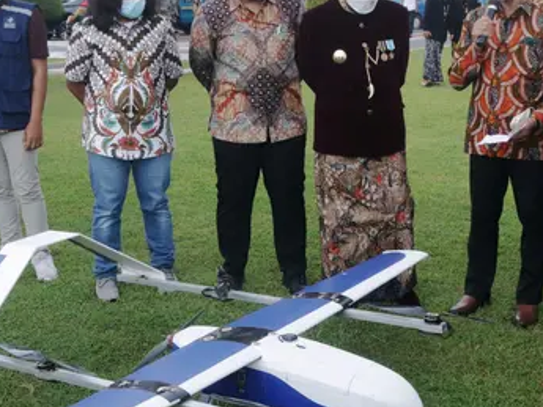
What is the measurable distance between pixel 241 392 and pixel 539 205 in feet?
7.18

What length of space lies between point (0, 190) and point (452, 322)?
10.5ft

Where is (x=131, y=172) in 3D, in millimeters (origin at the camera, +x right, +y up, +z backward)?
(-1011, 225, -6171)

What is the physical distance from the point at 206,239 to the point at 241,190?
1532 mm

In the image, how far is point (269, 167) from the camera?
539 cm

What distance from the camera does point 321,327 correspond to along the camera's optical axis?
501 centimetres

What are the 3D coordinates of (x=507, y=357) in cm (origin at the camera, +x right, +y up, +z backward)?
(125, -82, -451)

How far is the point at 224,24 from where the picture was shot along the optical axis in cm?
520

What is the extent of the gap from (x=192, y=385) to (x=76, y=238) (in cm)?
160

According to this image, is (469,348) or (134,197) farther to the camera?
(134,197)

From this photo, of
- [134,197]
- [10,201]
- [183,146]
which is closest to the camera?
[10,201]

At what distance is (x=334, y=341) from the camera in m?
4.79

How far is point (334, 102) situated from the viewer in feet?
16.4

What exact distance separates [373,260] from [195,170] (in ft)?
16.5

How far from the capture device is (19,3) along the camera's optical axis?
581 centimetres

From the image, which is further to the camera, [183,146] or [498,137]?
[183,146]

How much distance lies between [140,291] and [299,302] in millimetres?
1871

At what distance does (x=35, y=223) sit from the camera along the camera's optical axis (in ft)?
19.6

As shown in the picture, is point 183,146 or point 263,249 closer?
point 263,249

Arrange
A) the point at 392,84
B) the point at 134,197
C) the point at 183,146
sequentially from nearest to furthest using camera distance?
1. the point at 392,84
2. the point at 134,197
3. the point at 183,146

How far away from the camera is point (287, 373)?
11.2ft

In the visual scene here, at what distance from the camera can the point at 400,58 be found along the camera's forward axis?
196 inches

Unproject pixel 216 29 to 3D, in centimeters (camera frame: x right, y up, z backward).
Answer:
(-33, 105, -522)
